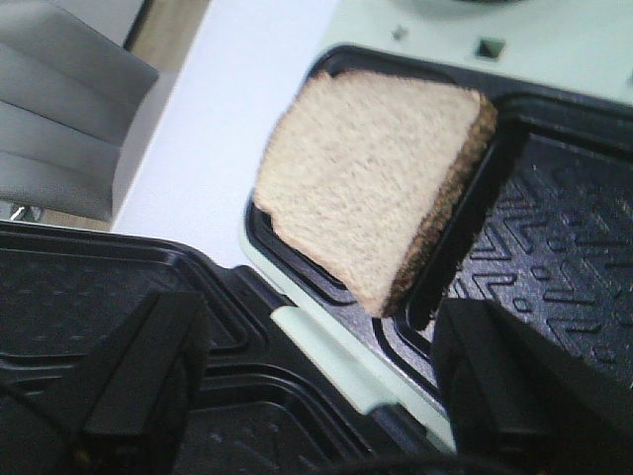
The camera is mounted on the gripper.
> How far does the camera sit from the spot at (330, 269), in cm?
Approximately 23.9 cm.
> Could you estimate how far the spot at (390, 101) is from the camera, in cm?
It's about 24.2 cm away.
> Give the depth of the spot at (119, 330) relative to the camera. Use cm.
Estimated at 9.2 cm.
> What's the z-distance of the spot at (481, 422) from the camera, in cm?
It's roughly 8.0 cm from the lens.
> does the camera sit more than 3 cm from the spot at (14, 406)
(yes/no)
Yes.
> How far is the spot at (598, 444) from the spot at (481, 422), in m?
Close to 0.019 m.
